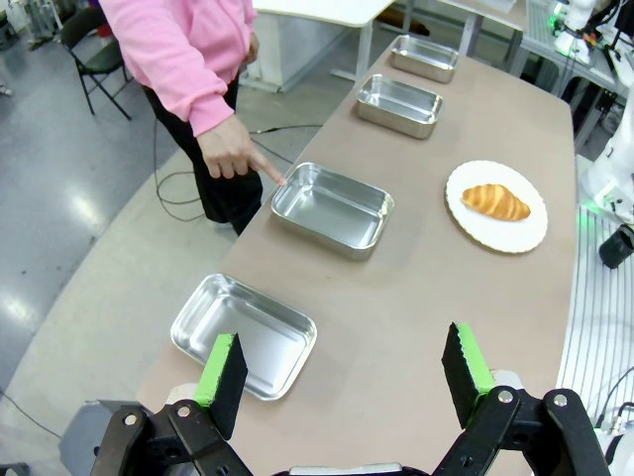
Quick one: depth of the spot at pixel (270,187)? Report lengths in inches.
72.9 inches.
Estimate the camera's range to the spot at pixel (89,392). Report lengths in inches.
50.7 inches.
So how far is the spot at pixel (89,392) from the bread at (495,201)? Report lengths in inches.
66.3 inches.
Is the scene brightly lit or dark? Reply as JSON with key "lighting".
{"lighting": "bright"}
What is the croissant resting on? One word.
Plate
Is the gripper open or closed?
It is open
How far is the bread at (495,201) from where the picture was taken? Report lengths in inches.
23.9 inches.
